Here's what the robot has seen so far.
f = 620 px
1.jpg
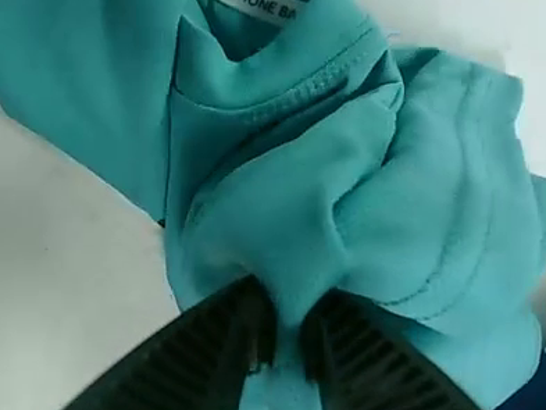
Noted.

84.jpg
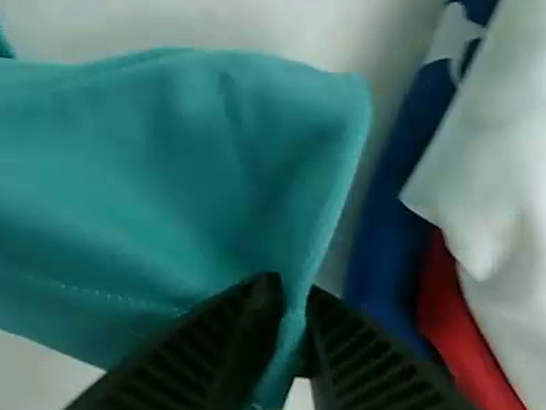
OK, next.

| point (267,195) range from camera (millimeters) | 157 |
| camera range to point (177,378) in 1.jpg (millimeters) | 102 |
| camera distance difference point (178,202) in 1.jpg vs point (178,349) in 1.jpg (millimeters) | 94 |
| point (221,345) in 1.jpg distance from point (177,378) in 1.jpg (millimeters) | 12 |
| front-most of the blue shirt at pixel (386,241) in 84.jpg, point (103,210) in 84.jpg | point (103,210) in 84.jpg |
